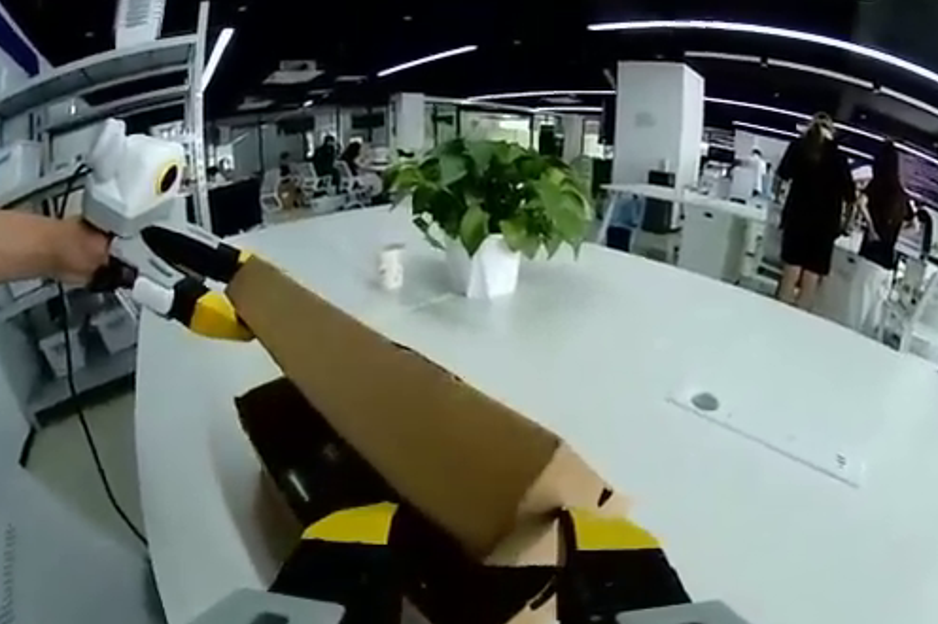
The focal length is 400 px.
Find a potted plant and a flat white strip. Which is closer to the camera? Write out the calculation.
Potted plant: at (490, 203), depth ~ 64.8 cm
Flat white strip: at (768, 430), depth ~ 39.2 cm
Comparison: 39.2 < 64.8
Closer: flat white strip
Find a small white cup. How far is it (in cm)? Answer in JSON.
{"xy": [392, 269], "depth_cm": 79.0}
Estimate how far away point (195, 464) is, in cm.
33.4
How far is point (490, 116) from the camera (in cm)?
593.6
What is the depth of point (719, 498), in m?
0.310
